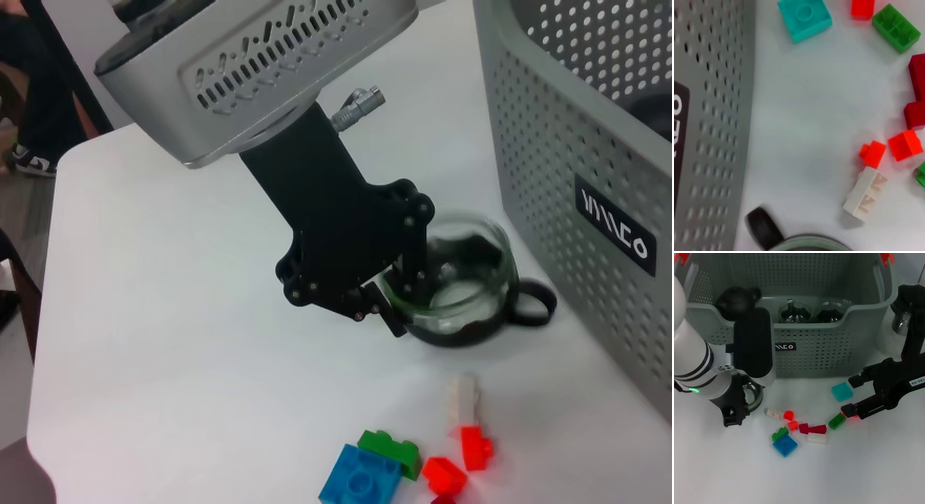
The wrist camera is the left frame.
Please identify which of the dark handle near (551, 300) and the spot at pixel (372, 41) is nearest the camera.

the spot at pixel (372, 41)

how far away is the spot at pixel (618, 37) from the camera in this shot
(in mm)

roughly 425 mm

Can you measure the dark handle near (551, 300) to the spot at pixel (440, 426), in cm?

roughly 9.9 cm

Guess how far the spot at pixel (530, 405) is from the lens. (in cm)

roughly 33.6 cm

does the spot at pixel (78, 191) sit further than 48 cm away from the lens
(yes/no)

yes

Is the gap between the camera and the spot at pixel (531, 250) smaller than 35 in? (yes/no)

yes

